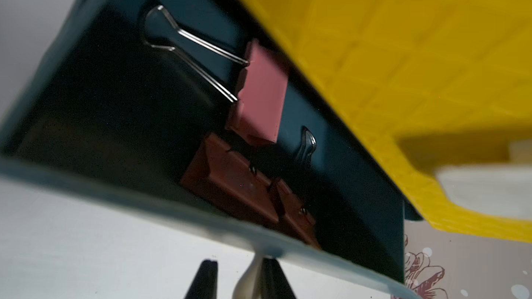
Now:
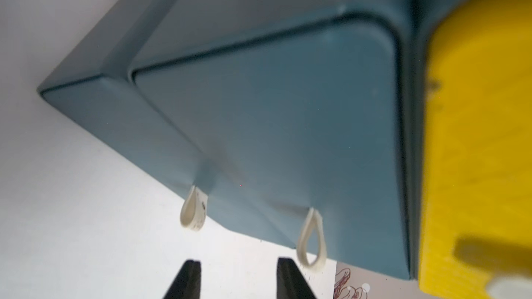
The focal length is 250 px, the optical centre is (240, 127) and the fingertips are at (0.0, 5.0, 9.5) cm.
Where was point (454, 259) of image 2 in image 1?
[420, 175]
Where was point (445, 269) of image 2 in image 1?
[425, 190]
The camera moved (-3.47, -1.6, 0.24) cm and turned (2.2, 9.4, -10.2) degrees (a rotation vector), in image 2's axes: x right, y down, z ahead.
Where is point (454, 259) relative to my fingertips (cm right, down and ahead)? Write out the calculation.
In image 1: (420, 175)
Lens distortion: small
Without the rotation = (420, 175) rotated by (-2.2, -9.4, 10.2) degrees = (355, 205)
Shift in x = 355 - 454 = -99 px
Pixels from centre = 355 - 240 = 115 px
Depth = (focal length * move right - pixels from centre * move ahead) / shift = (250 * (-3.47) - 115 * 0.24) / (-99) = (-867.5 - 27.6) / (-99) = -895.1 / (-99) = 9.0 cm
Right of the camera ~ 7.8 cm
Down from the camera ~ 4.5 cm
From the fingertips = (right, down, depth) - fingertips = (7.8, 4.5, 9.0) - (0.0, 5.0, 9.5) = (7.8, -0.5, -0.5) cm
Between the fingers? no
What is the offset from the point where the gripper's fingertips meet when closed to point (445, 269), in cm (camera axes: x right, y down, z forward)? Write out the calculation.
In image 1: (425, 190)
Lens distortion: small
Without the rotation = (425, 190) rotated by (-2.2, -9.4, 10.2) degrees = (357, 220)
Shift in x = 357 - 445 = -88 px
Pixels from centre = 357 - 240 = 117 px
Depth = (focal length * move right - pixels from centre * move ahead) / shift = (250 * (-3.47) - 117 * 0.24) / (-88) = (-867.5 - 28.08) / (-88) = -895.58 / (-88) = 10.2 cm
Right of the camera ~ 8.4 cm
Down from the camera ~ 5.5 cm
From the fingertips = (right, down, depth) - fingertips = (8.4, 5.5, 10.2) - (0.0, 5.0, 9.5) = (8.4, 0.5, 0.7) cm
Between the fingers? no
